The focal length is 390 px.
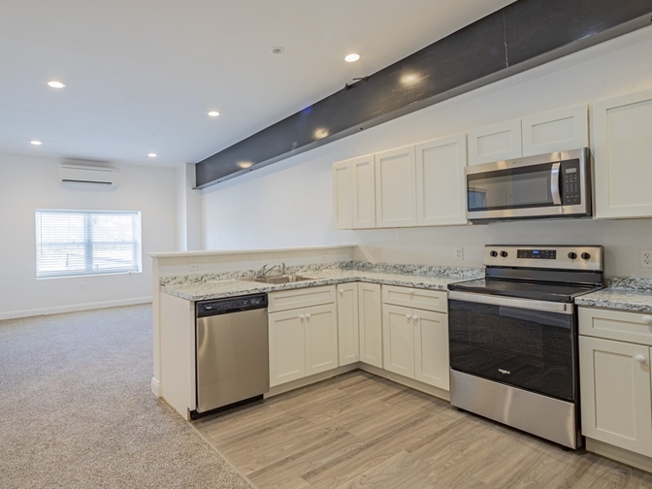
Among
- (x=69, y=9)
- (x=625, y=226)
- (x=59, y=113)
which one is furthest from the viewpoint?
(x=59, y=113)

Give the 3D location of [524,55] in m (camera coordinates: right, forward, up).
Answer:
(1.26, 2.74, 1.24)

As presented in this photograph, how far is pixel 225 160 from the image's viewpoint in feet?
20.4

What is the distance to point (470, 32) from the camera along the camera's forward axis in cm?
299

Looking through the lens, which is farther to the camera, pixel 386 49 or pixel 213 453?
pixel 386 49

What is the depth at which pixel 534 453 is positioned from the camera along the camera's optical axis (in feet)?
8.31

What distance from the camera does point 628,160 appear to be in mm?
2500

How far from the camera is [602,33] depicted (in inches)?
96.9

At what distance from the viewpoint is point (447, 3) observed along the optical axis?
2.69 meters

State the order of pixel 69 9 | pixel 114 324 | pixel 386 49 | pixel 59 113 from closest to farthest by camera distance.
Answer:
1. pixel 69 9
2. pixel 386 49
3. pixel 59 113
4. pixel 114 324

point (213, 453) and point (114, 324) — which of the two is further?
point (114, 324)

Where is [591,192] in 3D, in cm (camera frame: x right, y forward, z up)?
(157, 264, 32)

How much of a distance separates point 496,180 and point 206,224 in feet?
18.3

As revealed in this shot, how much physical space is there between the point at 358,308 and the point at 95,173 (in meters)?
5.71

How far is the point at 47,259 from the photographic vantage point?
6319mm

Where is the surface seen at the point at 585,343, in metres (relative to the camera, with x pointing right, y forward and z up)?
(1.42, 2.47, -0.55)

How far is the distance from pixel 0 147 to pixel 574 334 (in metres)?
7.50

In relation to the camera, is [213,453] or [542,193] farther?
[542,193]

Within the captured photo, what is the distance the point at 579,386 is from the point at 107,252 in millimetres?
7285

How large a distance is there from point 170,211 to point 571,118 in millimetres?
6988

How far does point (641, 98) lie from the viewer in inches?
95.4

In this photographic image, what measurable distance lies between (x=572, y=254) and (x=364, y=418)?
1.78m

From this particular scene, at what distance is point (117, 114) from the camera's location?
4349mm
